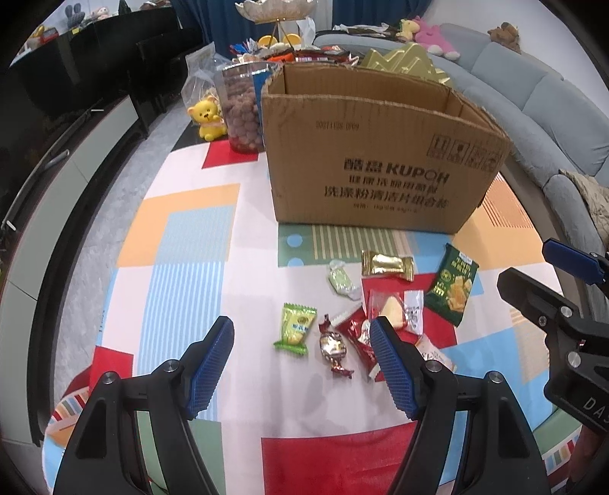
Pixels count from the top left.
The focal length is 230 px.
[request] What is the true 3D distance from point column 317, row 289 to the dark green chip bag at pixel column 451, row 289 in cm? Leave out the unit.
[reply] 14.7
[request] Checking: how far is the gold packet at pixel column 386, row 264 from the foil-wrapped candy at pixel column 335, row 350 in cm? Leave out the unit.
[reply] 10.3
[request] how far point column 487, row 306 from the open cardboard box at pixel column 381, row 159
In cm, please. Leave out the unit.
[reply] 21.1
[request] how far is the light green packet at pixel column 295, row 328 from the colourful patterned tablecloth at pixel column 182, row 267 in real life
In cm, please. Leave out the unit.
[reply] 15.2
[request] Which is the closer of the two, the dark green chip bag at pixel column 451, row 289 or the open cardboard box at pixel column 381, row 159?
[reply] open cardboard box
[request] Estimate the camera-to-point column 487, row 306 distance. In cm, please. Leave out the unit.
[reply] 21.0
